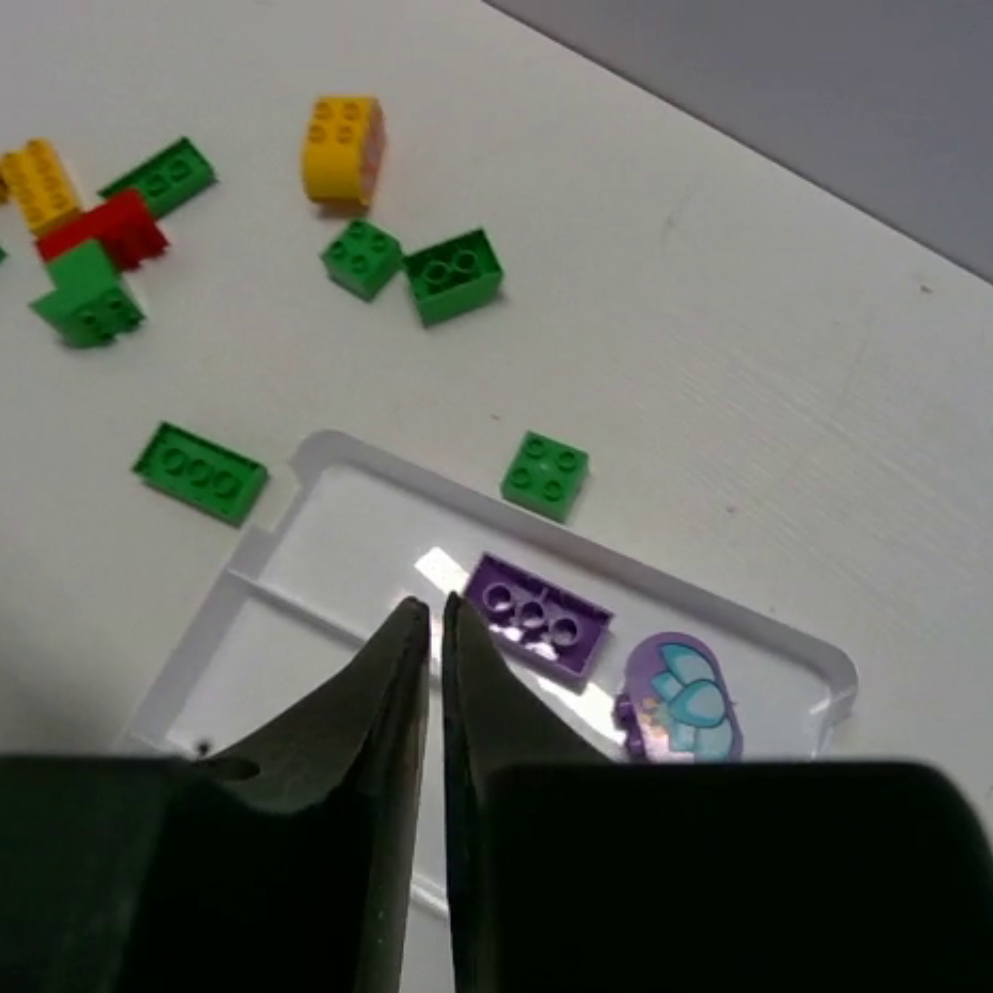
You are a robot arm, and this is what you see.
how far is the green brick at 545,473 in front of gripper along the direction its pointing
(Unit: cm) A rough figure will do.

~18 centimetres

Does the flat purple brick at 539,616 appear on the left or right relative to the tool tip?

Right

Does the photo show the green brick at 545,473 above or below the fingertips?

Above

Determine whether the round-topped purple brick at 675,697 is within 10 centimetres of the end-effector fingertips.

No

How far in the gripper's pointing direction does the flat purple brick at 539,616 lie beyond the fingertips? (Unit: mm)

~122 millimetres

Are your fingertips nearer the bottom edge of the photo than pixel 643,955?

No

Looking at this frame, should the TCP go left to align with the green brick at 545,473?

No

